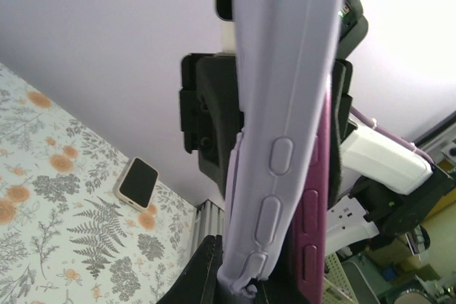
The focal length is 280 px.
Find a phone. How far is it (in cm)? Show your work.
Position in the image: (134, 187)
Endpoints: (121, 174), (153, 192)
Size in pixels = √((153 - 121)² + (192 - 174)²) = 37 px
True size ≈ 7.9 cm
Distance from the camera = focal length × true size / size in pixels = 280 × 7.9 / 37 = 59.8 cm
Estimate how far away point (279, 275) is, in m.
0.074
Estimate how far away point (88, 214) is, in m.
0.473
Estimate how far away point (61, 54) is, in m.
0.612
